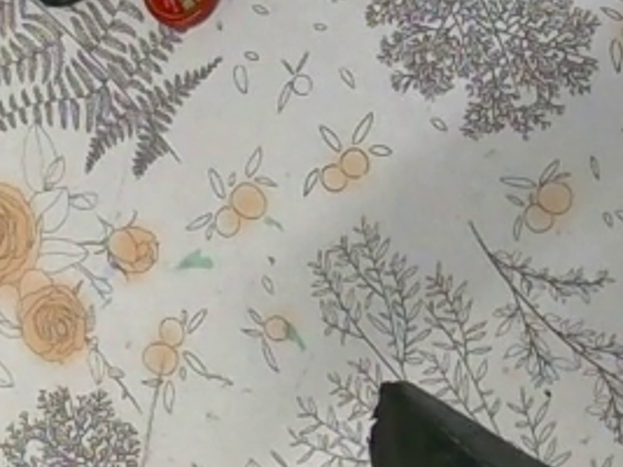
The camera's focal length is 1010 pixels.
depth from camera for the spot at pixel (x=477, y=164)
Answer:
12.7 inches
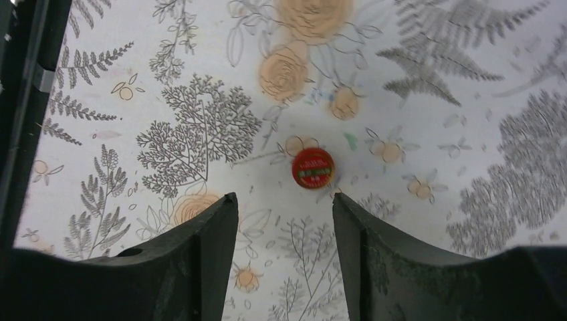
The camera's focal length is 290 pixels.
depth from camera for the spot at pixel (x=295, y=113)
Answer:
6.8 inches
